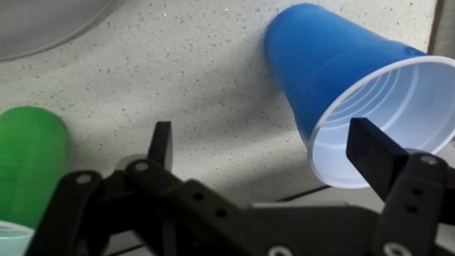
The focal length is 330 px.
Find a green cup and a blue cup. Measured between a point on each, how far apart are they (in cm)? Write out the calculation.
Green cup: at (16, 161), depth: about 20.8 cm
Blue cup: at (317, 59), depth: about 18.8 cm
Difference across the image: about 19.4 cm
Depth difference = 20.8 - 18.8 = 2.0 cm
Straight-line distance = sqrt(difference across the image^2 + depth difference^2) = sqrt(19.4^2 + 2.0^2) = 19.5 cm
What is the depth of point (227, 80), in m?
0.28
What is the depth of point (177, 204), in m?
0.09
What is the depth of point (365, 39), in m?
0.18
